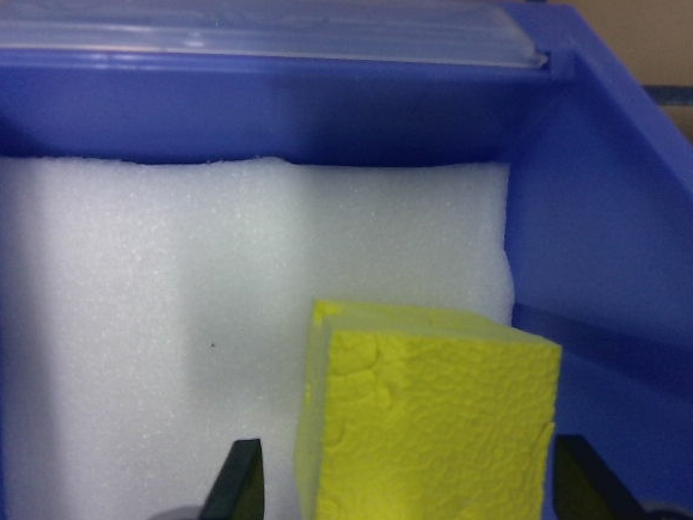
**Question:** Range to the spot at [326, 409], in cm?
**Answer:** 13.4 centimeters

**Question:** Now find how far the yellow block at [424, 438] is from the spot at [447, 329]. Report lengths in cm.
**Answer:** 3.1 centimeters

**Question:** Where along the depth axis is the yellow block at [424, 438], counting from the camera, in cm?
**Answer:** 13.7 centimeters

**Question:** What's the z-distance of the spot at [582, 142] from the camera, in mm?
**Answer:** 157 millimeters

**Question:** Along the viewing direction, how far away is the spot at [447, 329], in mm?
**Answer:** 153 millimeters

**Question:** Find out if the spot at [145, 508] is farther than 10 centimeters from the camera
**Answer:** Yes

